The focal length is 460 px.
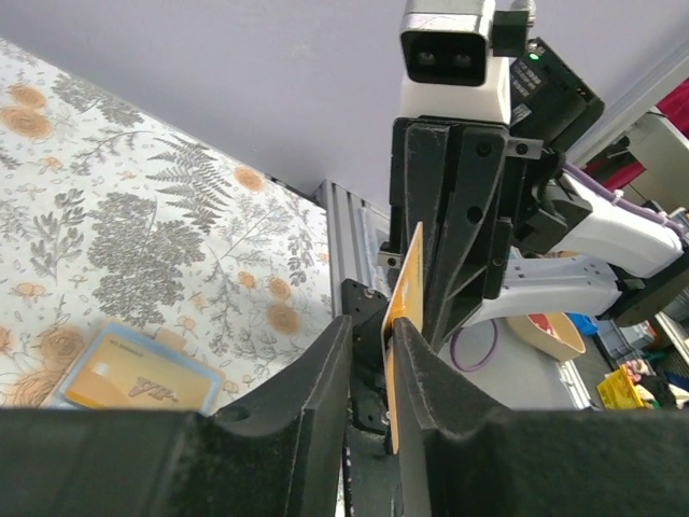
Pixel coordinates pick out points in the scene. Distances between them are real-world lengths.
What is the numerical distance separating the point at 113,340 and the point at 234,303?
0.132 meters

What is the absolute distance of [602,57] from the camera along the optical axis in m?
0.643

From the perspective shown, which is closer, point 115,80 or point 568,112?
point 568,112

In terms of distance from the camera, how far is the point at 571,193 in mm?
372

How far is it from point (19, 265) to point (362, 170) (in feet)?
1.616

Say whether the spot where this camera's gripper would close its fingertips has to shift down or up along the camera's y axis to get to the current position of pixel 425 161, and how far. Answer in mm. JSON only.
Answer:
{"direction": "up", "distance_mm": 69}

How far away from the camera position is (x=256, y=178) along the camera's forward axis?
2.063ft

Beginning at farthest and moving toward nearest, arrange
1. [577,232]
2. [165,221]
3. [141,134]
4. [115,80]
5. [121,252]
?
1. [115,80]
2. [141,134]
3. [165,221]
4. [121,252]
5. [577,232]

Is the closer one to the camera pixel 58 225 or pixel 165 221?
pixel 58 225

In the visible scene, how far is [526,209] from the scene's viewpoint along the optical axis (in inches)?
13.24

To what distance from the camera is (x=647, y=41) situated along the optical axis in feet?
2.076

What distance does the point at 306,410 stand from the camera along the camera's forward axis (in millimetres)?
74

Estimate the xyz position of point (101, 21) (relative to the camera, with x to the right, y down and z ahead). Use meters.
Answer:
(-0.276, -0.271, 0.548)

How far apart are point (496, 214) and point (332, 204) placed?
46.1 centimetres

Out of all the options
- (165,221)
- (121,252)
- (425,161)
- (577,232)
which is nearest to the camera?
(425,161)

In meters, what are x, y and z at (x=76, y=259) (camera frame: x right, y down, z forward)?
(-0.217, 0.001, 0.393)

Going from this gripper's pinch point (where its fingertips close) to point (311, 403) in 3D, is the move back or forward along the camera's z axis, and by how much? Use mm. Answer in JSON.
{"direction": "back", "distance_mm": 70}

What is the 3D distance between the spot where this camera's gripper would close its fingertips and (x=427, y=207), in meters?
0.100

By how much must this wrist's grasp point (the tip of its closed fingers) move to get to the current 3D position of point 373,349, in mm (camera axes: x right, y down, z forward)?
(22, 78, 348)

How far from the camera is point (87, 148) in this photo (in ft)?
1.572

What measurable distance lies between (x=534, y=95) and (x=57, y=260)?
0.374m

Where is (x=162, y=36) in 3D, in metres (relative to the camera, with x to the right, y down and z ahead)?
(-0.216, -0.265, 0.568)

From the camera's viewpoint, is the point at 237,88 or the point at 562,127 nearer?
the point at 562,127

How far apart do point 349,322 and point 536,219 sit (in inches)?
9.89

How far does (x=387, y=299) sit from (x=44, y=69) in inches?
18.22

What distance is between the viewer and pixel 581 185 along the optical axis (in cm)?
39.7

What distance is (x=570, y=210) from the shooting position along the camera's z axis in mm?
358
